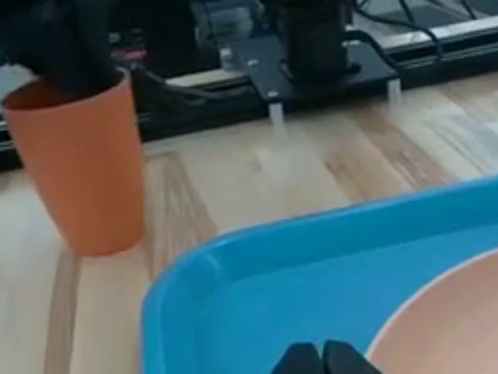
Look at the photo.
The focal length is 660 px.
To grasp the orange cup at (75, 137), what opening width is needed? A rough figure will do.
7 cm
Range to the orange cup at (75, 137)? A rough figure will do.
37 cm
